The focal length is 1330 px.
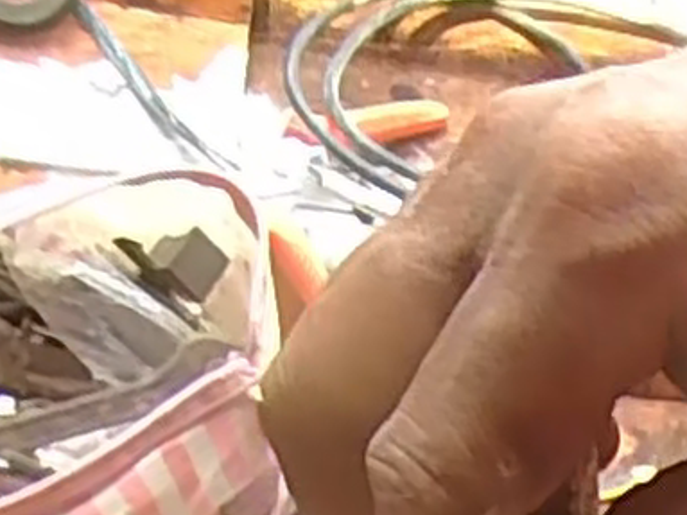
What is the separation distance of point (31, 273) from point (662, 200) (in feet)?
1.11

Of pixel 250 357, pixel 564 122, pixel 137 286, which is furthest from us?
pixel 137 286

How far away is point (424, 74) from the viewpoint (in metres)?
0.66

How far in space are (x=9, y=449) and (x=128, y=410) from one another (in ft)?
0.14

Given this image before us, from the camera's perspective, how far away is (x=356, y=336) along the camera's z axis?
0.671 feet

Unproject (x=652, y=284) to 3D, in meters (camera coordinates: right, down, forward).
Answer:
(0.041, 0.004, 0.175)

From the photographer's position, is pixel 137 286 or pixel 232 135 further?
pixel 232 135

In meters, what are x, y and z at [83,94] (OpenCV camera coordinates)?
(-0.117, -0.074, 0.620)

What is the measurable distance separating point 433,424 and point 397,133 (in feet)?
1.49

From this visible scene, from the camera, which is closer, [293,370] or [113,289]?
[293,370]

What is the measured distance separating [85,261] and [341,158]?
0.14m

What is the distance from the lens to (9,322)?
0.51m

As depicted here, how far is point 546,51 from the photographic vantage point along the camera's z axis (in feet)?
2.18

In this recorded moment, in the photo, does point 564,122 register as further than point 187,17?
No

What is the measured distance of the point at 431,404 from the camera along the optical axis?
0.19 metres

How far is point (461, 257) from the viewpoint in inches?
7.82

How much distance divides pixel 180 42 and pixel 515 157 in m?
0.47

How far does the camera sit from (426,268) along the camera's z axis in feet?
0.66

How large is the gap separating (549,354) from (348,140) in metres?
0.40

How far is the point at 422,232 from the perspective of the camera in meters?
0.20

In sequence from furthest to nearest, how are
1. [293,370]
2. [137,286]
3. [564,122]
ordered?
[137,286]
[293,370]
[564,122]

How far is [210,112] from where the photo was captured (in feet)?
1.99

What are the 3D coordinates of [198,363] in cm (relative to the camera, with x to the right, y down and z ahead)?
(-4.9, 3.6, 45.7)
